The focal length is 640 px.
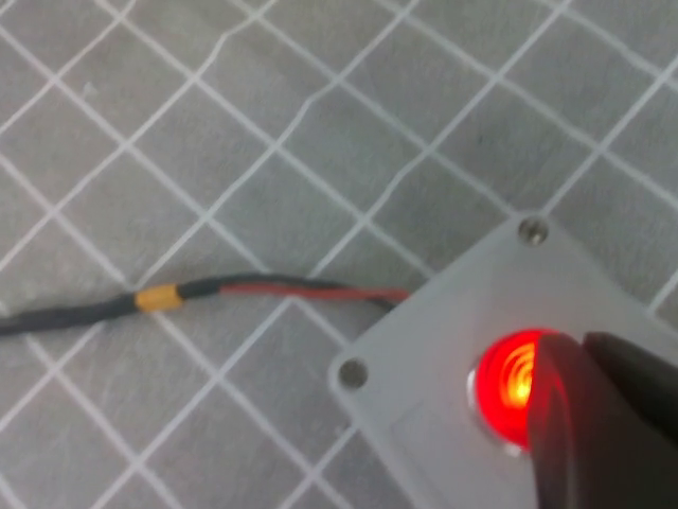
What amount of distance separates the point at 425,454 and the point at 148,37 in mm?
226

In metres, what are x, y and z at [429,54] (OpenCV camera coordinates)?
(0.041, -0.086, 0.267)

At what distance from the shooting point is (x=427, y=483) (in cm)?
15.3

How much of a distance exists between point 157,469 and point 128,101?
0.510ft

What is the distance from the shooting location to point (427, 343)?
0.162 meters

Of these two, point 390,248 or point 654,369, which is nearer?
point 654,369

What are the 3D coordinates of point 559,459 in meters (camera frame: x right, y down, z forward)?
(0.024, 0.021, 0.069)

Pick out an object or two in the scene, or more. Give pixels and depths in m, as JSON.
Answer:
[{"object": "glowing lamp", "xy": [505, 384], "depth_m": 0.140}]

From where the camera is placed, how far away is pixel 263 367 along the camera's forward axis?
0.235m

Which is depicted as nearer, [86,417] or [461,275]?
[461,275]

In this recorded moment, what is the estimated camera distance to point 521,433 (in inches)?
5.46

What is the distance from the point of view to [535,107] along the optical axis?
0.831 ft

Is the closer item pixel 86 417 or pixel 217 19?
pixel 86 417

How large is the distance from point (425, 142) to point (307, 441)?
12.4 centimetres

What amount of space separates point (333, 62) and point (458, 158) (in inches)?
2.74

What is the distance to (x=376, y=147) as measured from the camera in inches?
10.14

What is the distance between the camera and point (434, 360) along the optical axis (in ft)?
0.525

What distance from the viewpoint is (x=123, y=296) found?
0.248m
